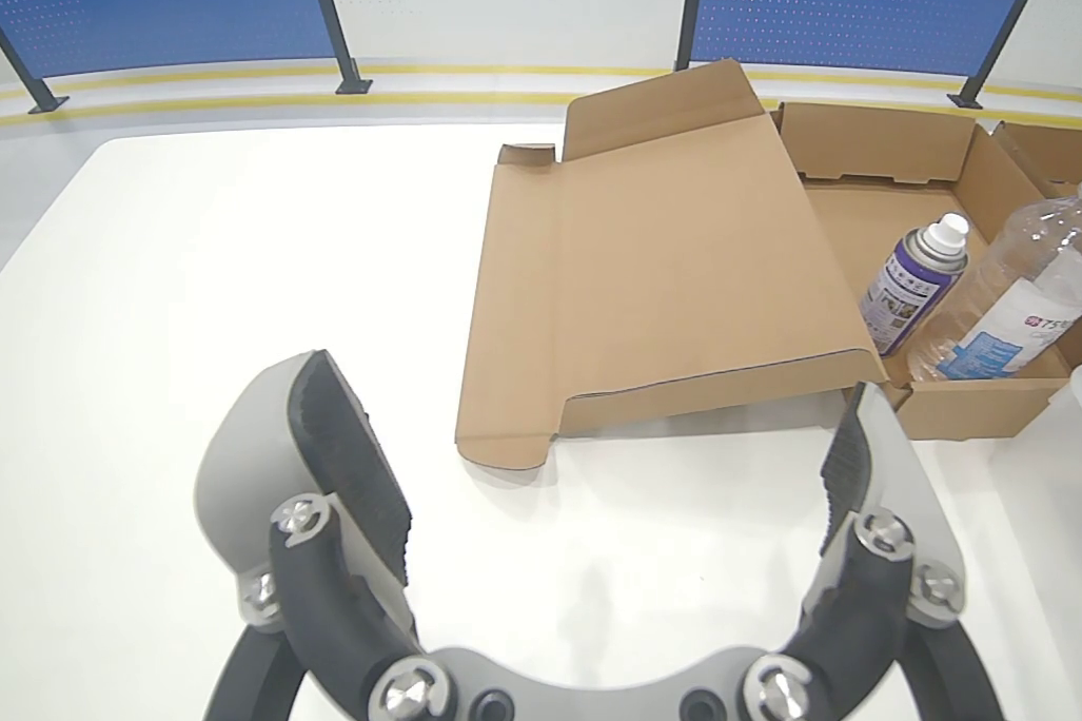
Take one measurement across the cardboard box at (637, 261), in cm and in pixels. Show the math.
Real span ≈ 26.7 cm
Edges: (474, 302), (813, 218)
Apparent span = √((813 - 474)² + (302 - 218)²) = 349 px
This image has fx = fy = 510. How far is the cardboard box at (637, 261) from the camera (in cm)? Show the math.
Distance = focal length · real span / apparent span = 510 · 26.7 / 349 = 39.0 cm
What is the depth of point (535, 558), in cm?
29.1
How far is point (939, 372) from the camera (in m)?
0.365
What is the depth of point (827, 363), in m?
0.278
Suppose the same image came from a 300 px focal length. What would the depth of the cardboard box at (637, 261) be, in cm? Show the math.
Distance = focal length · real span / apparent span = 300 · 26.7 / 349 = 23.0 cm
